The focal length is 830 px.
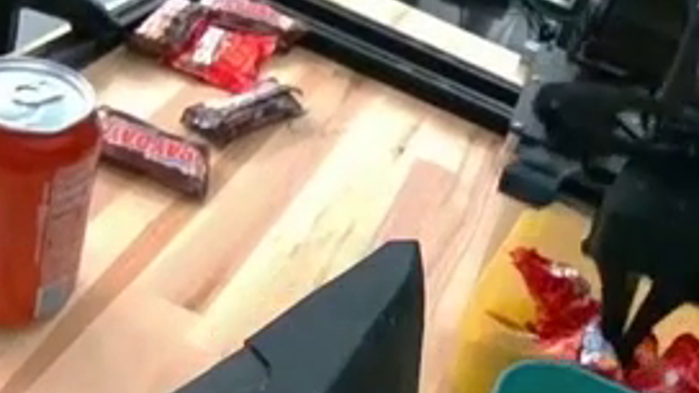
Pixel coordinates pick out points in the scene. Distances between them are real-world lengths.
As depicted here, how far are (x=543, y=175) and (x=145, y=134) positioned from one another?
0.881 ft

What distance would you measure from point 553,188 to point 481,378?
0.391 feet

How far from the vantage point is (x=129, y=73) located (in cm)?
65.2

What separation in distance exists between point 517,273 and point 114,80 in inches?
13.20

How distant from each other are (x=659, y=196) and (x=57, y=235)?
10.93 inches

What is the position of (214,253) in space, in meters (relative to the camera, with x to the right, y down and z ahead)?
(-0.078, 0.033, 0.528)

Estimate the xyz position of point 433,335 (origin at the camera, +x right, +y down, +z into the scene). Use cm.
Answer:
(5.3, 8.5, 51.7)

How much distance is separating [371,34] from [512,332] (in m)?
0.413

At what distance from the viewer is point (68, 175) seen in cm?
39.5

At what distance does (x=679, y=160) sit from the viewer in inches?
14.82

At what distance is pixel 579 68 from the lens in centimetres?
68.1

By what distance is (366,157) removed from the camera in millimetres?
653

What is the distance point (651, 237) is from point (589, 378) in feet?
0.269

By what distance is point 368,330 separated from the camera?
0.079 meters

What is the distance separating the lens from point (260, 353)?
0.076 metres

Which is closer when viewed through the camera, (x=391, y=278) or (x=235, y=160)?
(x=391, y=278)

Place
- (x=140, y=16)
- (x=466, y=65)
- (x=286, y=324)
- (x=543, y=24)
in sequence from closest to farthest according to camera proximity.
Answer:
(x=286, y=324) < (x=140, y=16) < (x=466, y=65) < (x=543, y=24)

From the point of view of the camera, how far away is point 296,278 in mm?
526

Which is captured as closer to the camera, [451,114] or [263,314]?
[263,314]

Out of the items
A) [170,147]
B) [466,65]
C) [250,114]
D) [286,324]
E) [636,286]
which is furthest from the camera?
[466,65]

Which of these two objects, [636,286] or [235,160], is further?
[235,160]

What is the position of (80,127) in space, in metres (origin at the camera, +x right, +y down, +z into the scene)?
(-0.115, -0.031, 0.392)

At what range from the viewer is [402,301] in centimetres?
9.0
